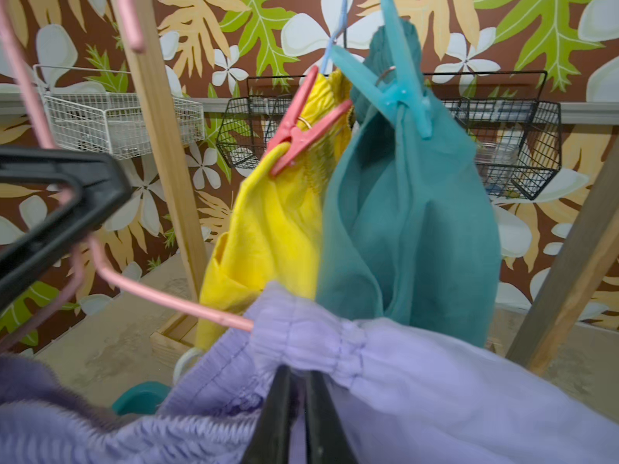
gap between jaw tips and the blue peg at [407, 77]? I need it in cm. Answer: 12.0 centimetres
